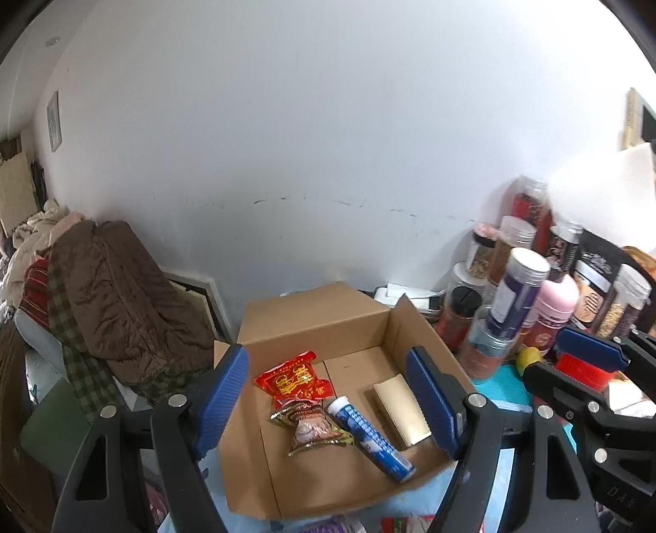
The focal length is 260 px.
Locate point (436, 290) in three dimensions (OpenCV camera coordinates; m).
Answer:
(0.237, 0.051, 0.531)

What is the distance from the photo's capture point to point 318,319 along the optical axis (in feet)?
1.242

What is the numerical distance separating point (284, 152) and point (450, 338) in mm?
474

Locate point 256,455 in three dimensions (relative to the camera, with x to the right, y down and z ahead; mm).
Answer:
(-80, 209, 224)

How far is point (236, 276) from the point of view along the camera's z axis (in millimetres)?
735

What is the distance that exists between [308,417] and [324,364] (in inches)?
5.08

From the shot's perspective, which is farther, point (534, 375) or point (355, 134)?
point (355, 134)

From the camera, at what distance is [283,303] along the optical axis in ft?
1.662

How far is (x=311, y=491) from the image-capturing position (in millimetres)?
227

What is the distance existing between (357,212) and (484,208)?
25.0 centimetres

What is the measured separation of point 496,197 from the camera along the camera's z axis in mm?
387

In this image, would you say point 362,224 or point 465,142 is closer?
point 465,142

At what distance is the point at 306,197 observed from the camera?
52.5 cm

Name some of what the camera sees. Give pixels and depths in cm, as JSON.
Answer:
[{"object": "red packet", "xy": [294, 379], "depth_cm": 34.0}, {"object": "cardboard box", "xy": [309, 314], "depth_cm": 41.3}]

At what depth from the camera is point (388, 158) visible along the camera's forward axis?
1.407 ft

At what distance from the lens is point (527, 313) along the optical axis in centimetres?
26.3

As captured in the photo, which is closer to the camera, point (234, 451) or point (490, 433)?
point (490, 433)

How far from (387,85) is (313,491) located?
0.607 m
